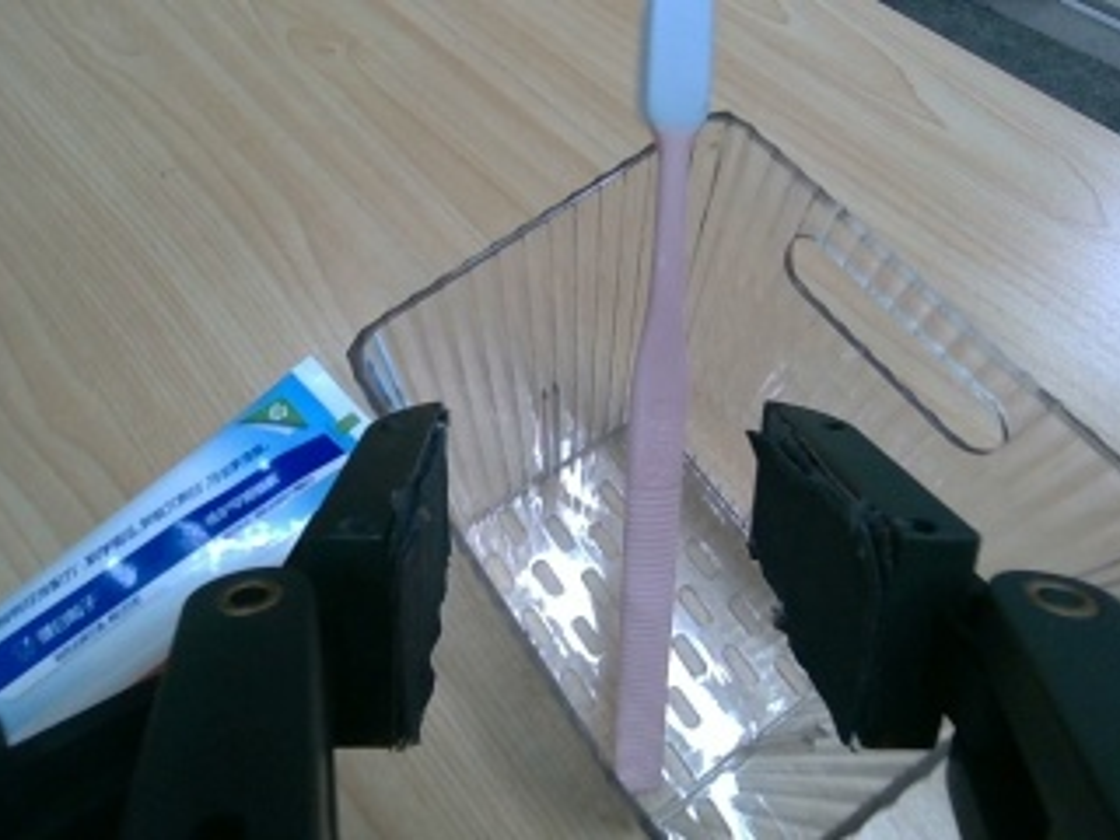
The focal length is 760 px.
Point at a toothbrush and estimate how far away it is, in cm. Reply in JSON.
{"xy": [649, 568], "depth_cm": 16.2}
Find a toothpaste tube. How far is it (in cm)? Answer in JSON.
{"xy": [71, 638], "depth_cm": 19.5}
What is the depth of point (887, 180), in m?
0.293
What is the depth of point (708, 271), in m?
0.179
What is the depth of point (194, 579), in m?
0.208
